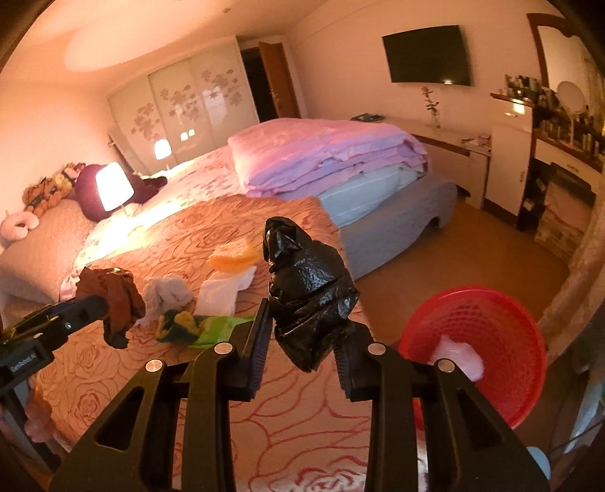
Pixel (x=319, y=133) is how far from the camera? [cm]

100.9 centimeters.

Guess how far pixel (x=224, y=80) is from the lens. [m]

2.791 meters.

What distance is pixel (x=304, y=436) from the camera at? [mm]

136 millimeters.

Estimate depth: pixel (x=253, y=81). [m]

2.973 meters.

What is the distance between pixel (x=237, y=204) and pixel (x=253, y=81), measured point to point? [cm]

360.8 centimeters.

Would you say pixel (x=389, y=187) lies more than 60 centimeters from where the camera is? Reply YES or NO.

YES.

